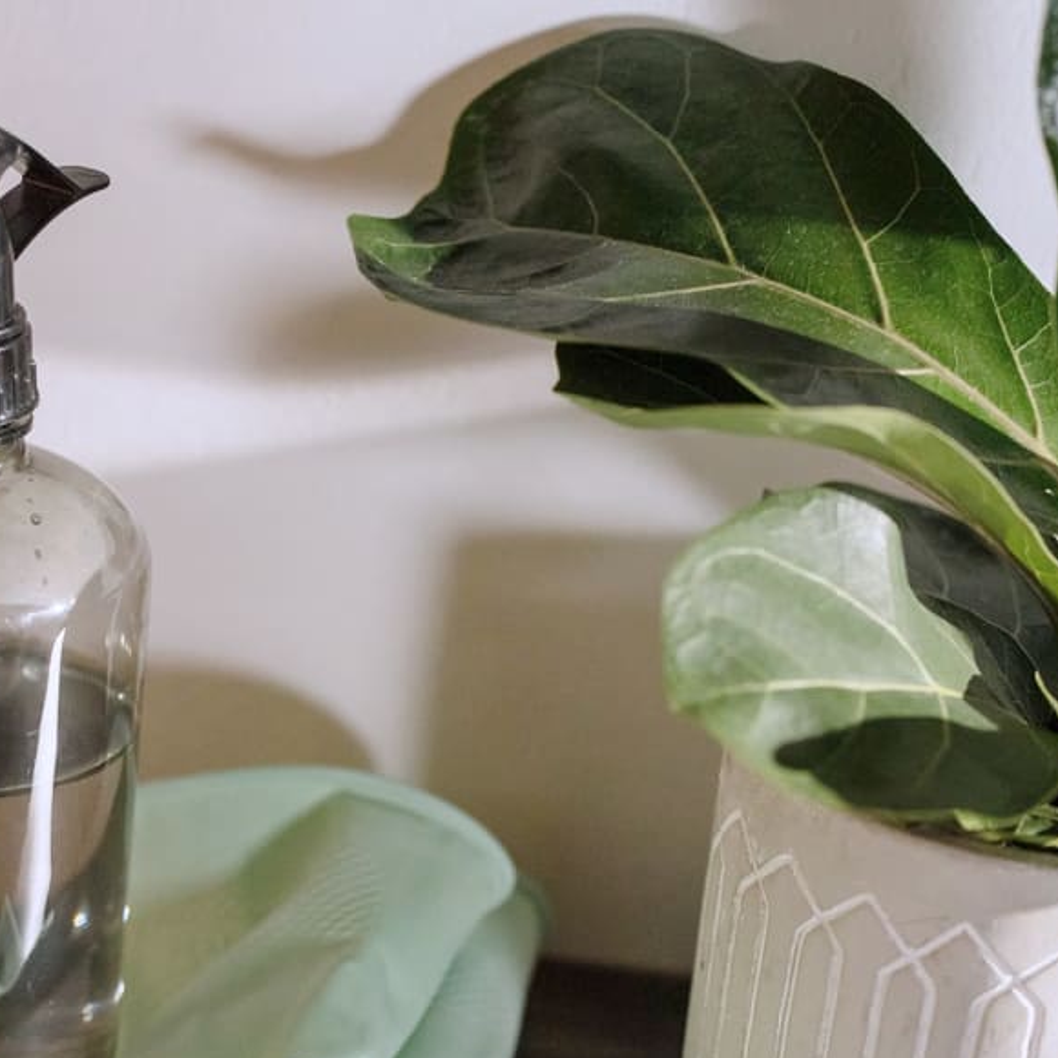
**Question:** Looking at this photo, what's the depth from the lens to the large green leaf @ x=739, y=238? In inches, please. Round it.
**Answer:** 27

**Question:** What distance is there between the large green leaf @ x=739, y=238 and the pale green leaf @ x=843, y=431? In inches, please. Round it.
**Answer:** 4

